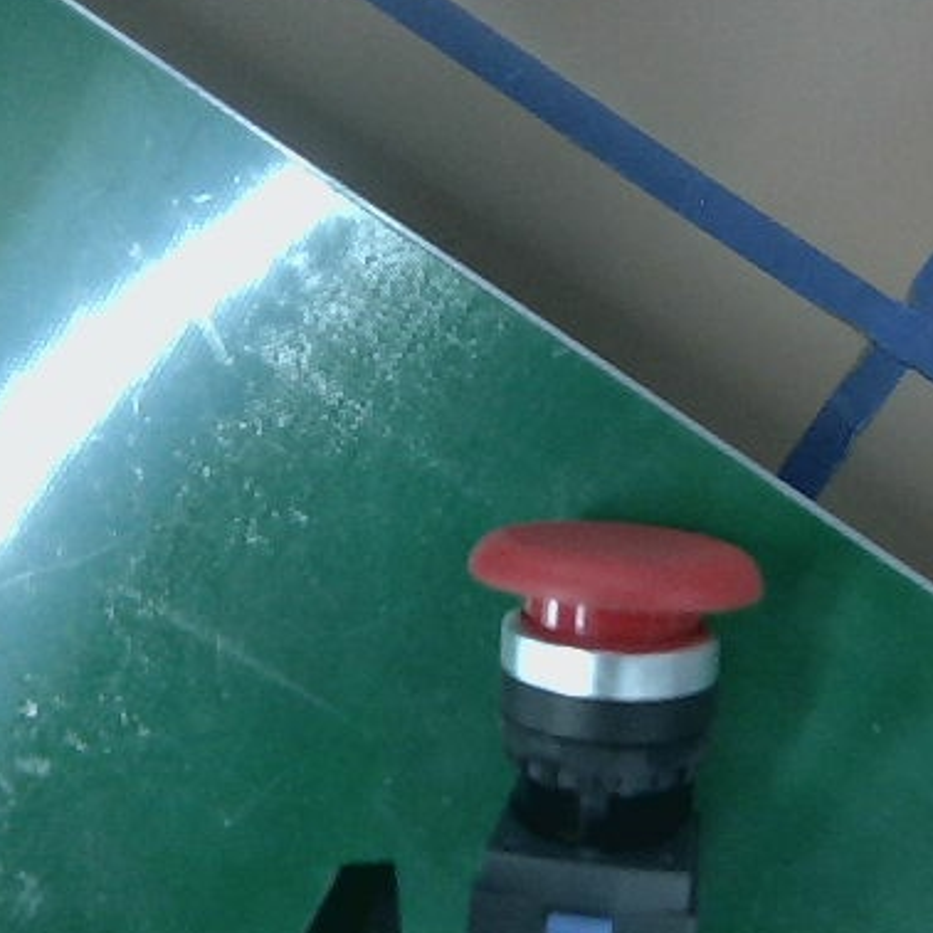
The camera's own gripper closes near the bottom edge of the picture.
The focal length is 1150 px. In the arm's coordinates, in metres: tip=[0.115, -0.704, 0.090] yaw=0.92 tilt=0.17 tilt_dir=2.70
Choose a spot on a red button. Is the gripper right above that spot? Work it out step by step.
Red button: pixel (605, 586)
Spot straight below the gripper: (708, 889)
Offset right in the picture ≈ -0.013 m
Offset up in the picture ≈ 0.043 m
Picture right, in the arm's axes = (cos(yaw), sin(yaw)) = (cos(0.92), sin(0.92)) = (0.606, 0.796)
Picture up, in the arm's axes = (-sin(yaw), cos(yaw)) = (-0.796, 0.606)
Move = offset right × picture right + offset up × picture up = -0.013 × (0.606, 0.796) + 0.043 × (-0.796, 0.606) = (-0.042, 0.016) m
New position = tip + move = (0.115, -0.704) + (-0.042, 0.016) = (0.073, -0.688) m
Distance to move = √((-0.042)² + 0.016²) = 0.045 m
Lined up (within 0.02 m)? 0.045 ≥ 0.02, so no
